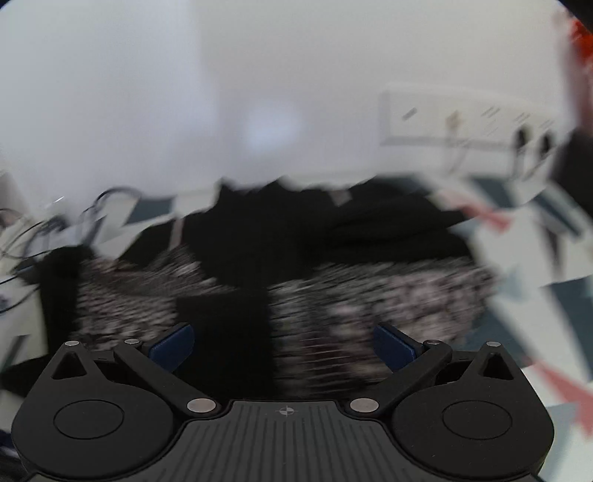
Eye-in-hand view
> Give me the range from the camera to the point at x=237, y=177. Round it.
Roughly 0.50 m.
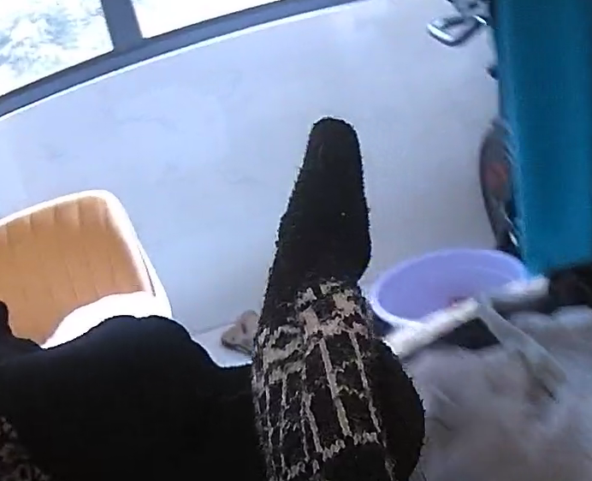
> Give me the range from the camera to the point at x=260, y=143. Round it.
Roughly 2.26 m.
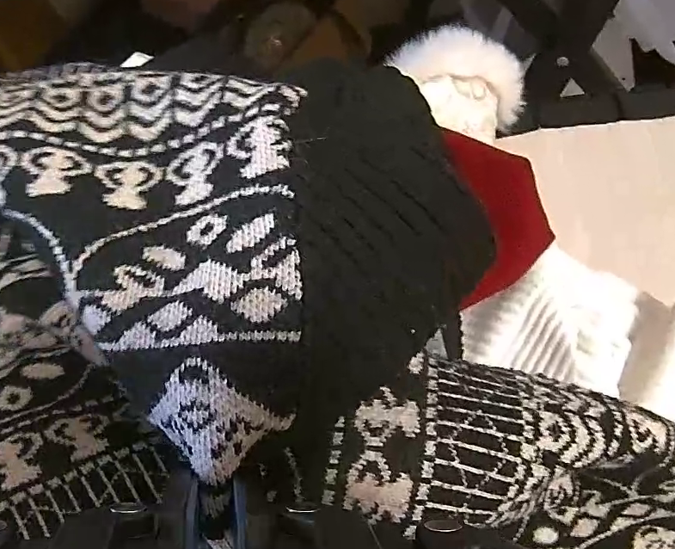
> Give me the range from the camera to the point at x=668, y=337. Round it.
Roughly 0.28 m.
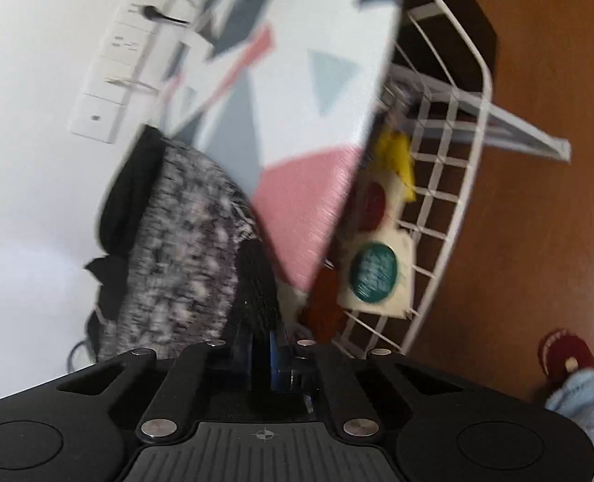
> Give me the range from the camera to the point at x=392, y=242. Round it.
Roughly 0.27 m.
